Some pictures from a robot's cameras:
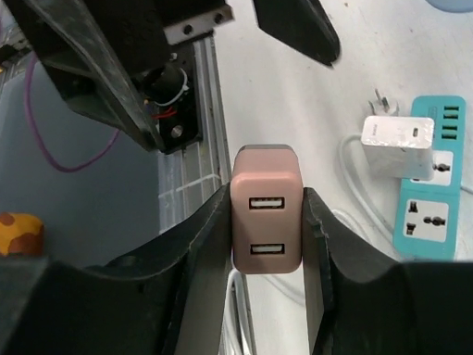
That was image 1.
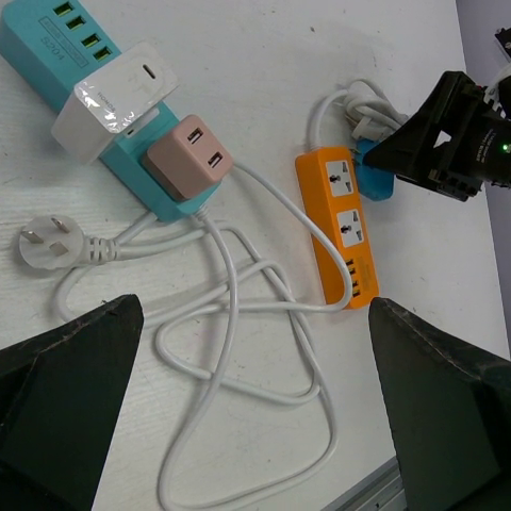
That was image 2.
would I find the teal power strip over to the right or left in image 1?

right

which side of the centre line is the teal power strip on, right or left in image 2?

left

